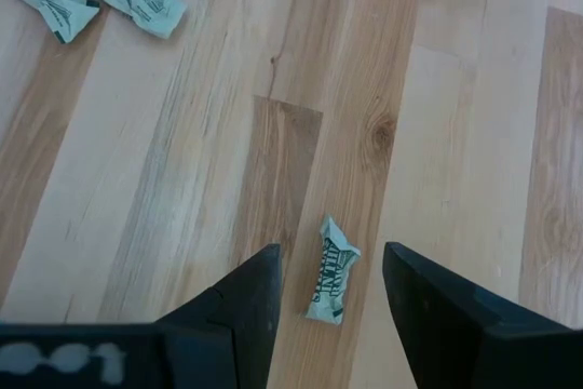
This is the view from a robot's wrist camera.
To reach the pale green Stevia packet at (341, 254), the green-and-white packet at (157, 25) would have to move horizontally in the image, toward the right.
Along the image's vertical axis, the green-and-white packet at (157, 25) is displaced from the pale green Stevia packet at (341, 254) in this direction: up.
